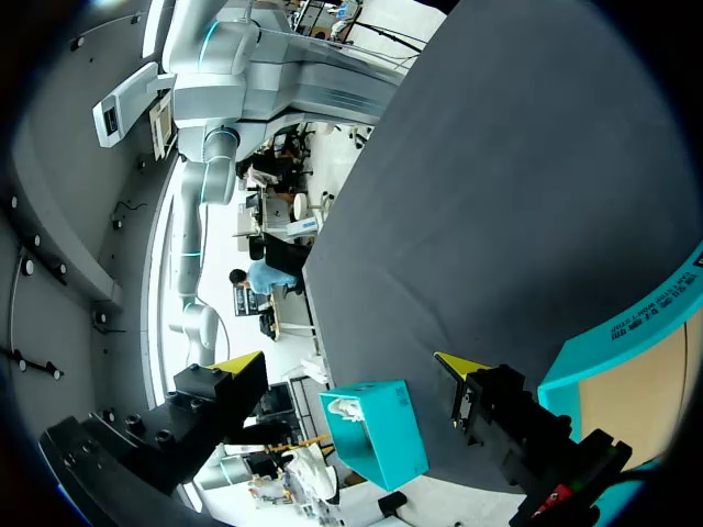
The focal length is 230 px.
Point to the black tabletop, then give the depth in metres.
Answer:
[516,198], 0.275 metres

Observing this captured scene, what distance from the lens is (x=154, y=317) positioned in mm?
2278

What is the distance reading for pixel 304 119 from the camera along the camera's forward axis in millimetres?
808

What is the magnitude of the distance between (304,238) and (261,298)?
1.116 meters

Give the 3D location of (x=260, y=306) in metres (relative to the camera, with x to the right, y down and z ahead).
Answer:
(-1.272, 0.543, 3.143)

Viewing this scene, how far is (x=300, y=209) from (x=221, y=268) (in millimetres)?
1743

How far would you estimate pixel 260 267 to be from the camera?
2.475 m

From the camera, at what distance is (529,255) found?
10.48 inches

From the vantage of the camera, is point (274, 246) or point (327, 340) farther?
point (274, 246)

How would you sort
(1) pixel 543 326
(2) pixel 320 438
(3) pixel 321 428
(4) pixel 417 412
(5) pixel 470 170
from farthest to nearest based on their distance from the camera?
(3) pixel 321 428 > (2) pixel 320 438 > (4) pixel 417 412 > (5) pixel 470 170 > (1) pixel 543 326

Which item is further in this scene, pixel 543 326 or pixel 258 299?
pixel 258 299

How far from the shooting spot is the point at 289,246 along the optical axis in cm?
242.5

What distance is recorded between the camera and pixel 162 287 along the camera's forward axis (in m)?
2.754

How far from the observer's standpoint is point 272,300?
2.683 metres

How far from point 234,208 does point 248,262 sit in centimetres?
119.1

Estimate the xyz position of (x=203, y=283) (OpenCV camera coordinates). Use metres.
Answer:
(-2.249, 0.227, 3.080)

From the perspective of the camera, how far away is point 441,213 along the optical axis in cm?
42.1

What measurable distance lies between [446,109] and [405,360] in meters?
0.590
